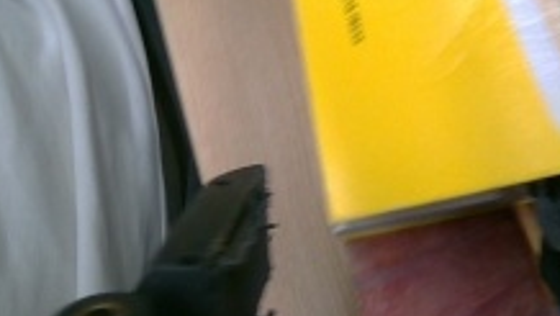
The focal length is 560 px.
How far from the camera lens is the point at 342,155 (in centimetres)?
10.8

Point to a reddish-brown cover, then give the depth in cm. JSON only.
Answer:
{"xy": [453, 312], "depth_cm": 10.2}

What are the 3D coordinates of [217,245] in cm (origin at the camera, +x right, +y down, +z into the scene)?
(-0.8, 1.1, 7.5)

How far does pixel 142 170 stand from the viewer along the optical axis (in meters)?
0.232

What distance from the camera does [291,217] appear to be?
6.81 inches

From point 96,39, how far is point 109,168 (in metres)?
0.067

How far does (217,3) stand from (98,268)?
0.330 ft

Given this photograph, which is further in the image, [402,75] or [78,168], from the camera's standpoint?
[78,168]

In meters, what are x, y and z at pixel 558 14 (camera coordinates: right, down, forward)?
(0.055, -0.029, 0.105)

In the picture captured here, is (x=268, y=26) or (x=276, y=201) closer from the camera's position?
(x=276, y=201)

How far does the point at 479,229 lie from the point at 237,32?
0.122 metres

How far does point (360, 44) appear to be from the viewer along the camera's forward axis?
11.6 centimetres

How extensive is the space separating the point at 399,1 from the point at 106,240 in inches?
5.43

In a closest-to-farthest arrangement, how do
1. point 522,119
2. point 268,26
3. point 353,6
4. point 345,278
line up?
point 522,119
point 353,6
point 345,278
point 268,26

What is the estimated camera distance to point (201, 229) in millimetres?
80

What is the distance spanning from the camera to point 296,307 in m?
0.163

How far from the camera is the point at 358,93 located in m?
0.112

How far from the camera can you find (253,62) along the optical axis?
19.4 centimetres
